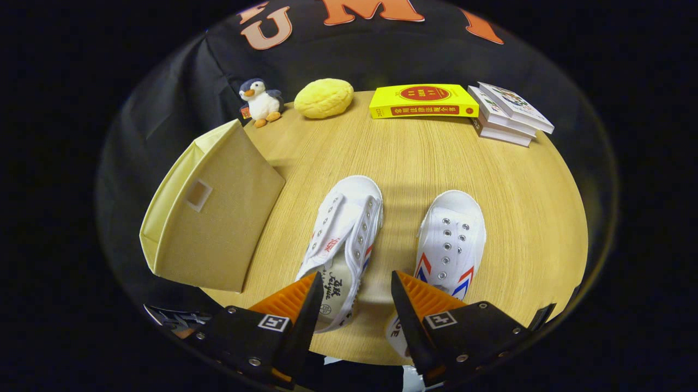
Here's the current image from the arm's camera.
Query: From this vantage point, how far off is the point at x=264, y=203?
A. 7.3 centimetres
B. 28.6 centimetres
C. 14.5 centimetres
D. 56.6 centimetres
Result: B
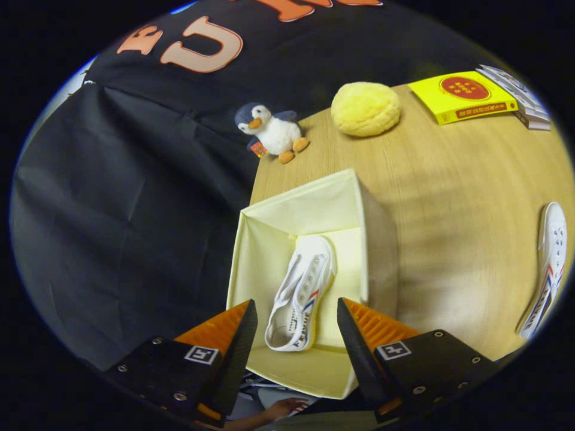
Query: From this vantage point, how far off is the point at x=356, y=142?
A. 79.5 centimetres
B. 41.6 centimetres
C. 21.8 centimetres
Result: B
